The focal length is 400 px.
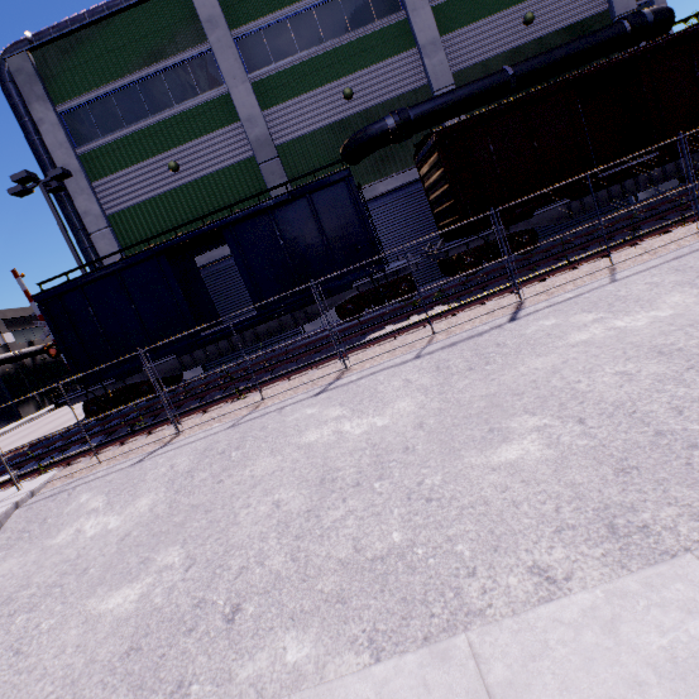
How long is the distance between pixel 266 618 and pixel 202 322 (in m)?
14.2

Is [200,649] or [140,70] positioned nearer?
[200,649]

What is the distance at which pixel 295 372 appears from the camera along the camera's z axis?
10080 mm

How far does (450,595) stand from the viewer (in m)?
3.04

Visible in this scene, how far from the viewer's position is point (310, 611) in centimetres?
338

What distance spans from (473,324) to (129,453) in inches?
331

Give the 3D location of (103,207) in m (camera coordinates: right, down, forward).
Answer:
(-10.80, -6.19, 17.21)

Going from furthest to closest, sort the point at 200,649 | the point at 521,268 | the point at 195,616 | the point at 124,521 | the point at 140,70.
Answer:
the point at 140,70, the point at 521,268, the point at 124,521, the point at 195,616, the point at 200,649

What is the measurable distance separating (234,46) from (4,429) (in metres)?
36.5

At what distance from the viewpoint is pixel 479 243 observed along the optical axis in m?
13.5

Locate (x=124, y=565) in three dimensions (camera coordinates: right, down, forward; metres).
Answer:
(-2.92, 2.79, 5.21)

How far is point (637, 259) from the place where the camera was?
884cm

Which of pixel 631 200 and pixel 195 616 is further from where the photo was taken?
pixel 631 200

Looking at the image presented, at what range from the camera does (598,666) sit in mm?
1855

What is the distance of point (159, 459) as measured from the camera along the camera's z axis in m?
8.14

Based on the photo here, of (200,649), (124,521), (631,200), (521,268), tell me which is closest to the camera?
(200,649)

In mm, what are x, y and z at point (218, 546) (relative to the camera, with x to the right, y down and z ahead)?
(-1572, 2343, 4823)

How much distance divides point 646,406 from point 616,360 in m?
1.38

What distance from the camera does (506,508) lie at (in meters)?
3.68

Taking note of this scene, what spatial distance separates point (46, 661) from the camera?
3.98 m

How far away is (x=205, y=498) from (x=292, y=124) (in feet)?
52.8

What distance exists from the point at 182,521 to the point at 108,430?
821 cm

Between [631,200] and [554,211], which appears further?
[631,200]
